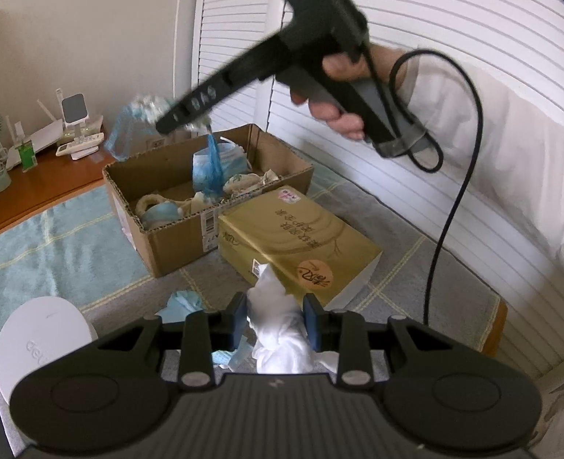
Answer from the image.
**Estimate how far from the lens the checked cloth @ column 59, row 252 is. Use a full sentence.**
The checked cloth @ column 59, row 252 sits 249 mm from the camera.

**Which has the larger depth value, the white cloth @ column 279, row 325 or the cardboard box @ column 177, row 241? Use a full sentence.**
Out of the white cloth @ column 279, row 325 and the cardboard box @ column 177, row 241, the one further from the camera is the cardboard box.

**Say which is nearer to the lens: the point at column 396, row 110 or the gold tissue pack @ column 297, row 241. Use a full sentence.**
Between the point at column 396, row 110 and the gold tissue pack @ column 297, row 241, the one more in the foreground is the point at column 396, row 110.

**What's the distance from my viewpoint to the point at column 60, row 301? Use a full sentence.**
The camera depth at the point at column 60, row 301 is 144 mm.

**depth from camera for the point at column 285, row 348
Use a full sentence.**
Seen from the camera, the point at column 285, row 348 lies at a depth of 118 mm.

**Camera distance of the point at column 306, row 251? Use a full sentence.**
The point at column 306, row 251 has a depth from the camera of 229 mm.

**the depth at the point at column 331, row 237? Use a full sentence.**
As far as I can tell, the point at column 331, row 237 is 247 mm from the camera.

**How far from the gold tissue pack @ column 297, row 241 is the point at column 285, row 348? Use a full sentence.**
In the real scene, the point at column 285, row 348 and the gold tissue pack @ column 297, row 241 are separated by 127 mm, point to point.

